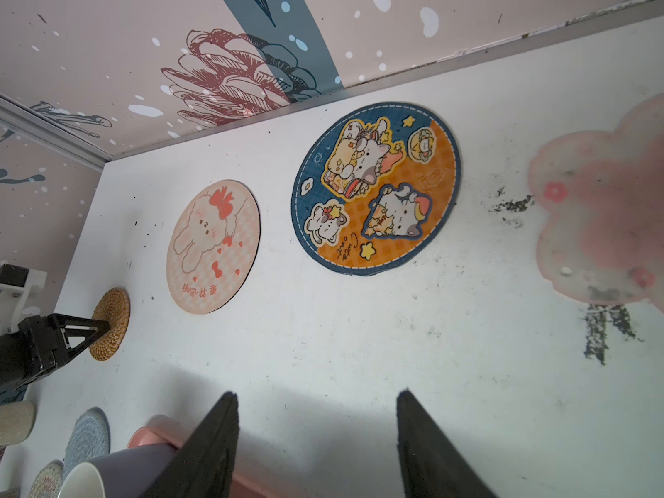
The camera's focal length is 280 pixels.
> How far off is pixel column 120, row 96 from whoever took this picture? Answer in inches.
18.1 in
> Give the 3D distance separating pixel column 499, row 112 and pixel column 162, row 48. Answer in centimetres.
41.8 cm
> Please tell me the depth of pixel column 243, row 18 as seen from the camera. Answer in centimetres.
31.5 cm
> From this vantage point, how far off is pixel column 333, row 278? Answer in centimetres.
28.5 cm
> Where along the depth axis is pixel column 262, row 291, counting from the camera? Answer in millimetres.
320 mm
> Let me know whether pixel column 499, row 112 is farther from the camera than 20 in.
no
